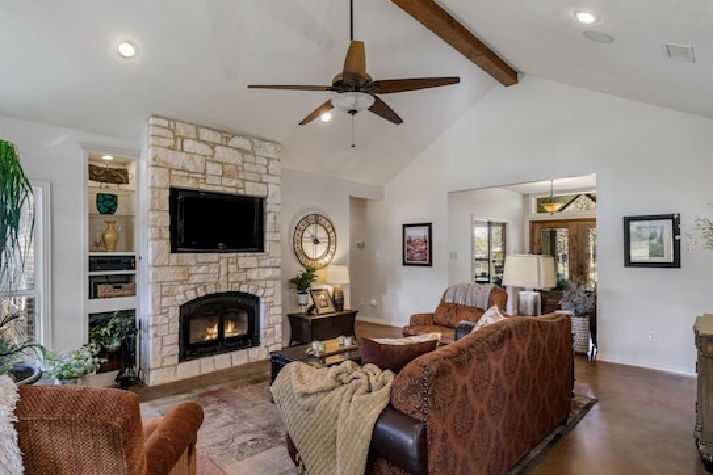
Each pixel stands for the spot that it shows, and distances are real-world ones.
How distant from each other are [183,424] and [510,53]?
480 cm

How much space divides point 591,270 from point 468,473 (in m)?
7.39

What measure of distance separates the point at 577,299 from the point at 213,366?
469 centimetres

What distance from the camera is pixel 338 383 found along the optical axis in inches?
83.5

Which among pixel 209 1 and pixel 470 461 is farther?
pixel 209 1

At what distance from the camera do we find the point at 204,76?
3.90 metres

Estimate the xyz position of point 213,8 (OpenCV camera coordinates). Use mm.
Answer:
(-1195, -1900, 3282)

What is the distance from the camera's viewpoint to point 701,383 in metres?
2.67

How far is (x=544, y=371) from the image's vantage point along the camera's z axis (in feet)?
9.20

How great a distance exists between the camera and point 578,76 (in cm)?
463

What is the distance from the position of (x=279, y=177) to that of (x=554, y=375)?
12.9 ft

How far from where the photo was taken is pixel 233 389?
13.0 ft

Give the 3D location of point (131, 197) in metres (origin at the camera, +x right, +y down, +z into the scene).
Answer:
(-2.68, -0.48, 4.59)

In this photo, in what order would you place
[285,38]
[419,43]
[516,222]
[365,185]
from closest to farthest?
[285,38] < [419,43] < [365,185] < [516,222]

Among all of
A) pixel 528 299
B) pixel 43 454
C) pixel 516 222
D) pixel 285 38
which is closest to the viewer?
pixel 43 454

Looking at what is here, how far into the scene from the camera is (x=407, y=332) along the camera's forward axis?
4909 mm

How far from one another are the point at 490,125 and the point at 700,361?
173 inches

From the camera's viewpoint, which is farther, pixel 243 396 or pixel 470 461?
pixel 243 396

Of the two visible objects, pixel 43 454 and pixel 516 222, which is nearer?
pixel 43 454

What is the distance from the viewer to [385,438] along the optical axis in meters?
1.83

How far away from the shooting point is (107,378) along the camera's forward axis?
4110 millimetres

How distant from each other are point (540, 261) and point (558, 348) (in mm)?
1716

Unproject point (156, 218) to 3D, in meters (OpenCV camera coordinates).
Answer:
(-2.16, -0.20, 4.16)
